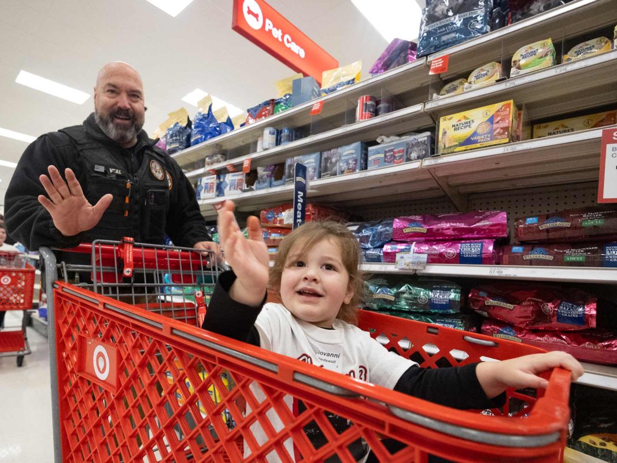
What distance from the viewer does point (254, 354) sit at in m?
0.45

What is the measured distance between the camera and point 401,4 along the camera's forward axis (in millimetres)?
3643

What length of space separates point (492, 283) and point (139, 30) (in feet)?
15.5

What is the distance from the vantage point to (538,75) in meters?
1.45

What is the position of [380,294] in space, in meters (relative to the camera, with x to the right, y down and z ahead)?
(0.41, 0.36, 1.99)

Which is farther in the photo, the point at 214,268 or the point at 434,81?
the point at 434,81

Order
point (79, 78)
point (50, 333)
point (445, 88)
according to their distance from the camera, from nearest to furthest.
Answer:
point (50, 333)
point (445, 88)
point (79, 78)

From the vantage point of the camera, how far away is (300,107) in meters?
2.39

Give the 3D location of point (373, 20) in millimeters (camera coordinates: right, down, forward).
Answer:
(736, -2397, 3981)

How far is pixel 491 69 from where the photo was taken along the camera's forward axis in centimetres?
168

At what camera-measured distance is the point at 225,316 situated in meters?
0.62

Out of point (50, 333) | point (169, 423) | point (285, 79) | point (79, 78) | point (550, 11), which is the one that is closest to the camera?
point (169, 423)

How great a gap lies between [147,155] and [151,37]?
144 inches

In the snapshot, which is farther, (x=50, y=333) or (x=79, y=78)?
(x=79, y=78)

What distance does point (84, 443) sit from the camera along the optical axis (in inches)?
33.4

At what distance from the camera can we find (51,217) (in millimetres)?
1021

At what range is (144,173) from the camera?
5.02ft

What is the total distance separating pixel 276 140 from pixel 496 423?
2.59 meters

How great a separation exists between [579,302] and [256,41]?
2670mm

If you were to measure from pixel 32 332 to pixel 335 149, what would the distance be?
4.60 m

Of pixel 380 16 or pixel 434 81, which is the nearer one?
pixel 434 81

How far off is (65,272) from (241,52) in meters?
4.43

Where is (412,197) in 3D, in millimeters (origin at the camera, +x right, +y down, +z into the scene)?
(694, -226, 2338)
